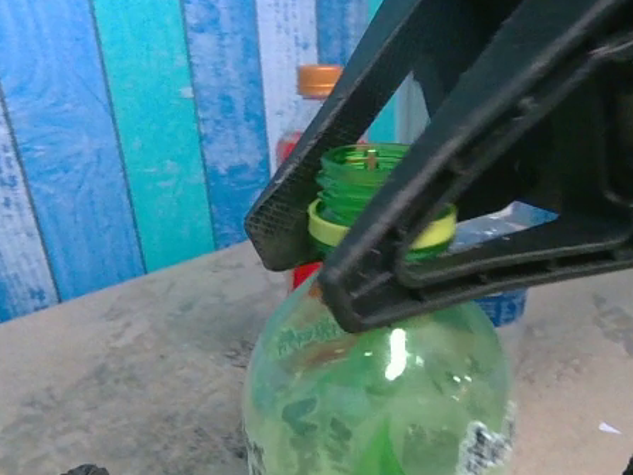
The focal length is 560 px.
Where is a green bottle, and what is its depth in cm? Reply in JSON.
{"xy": [380, 430], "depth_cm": 11.2}
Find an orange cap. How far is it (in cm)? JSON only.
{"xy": [317, 80], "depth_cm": 35.3}
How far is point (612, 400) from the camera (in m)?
0.396
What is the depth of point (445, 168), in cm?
9.6
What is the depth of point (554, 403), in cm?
39.5
